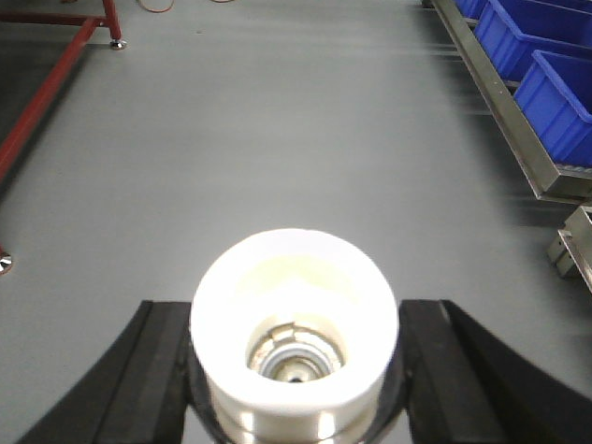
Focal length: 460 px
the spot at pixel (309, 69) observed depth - 2.2 meters.
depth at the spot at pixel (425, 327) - 0.1 meters.
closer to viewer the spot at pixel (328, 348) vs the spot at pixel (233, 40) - The spot at pixel (328, 348).
